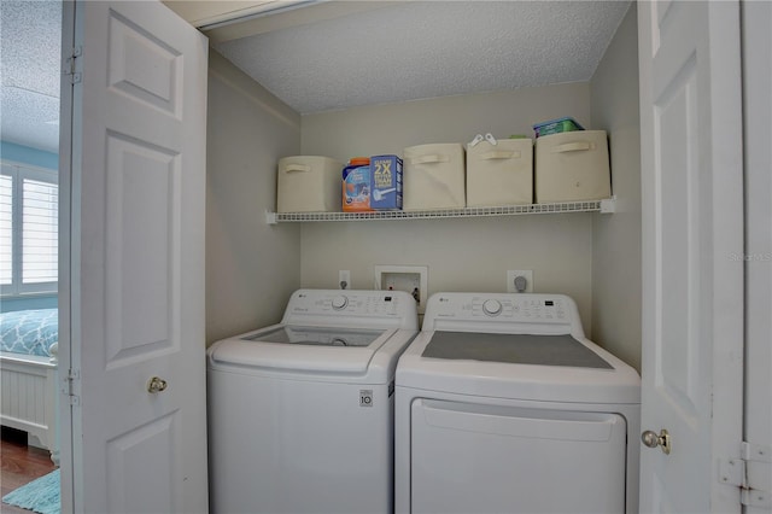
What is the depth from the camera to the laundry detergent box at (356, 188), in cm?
185.7
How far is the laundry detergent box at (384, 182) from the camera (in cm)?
177.4
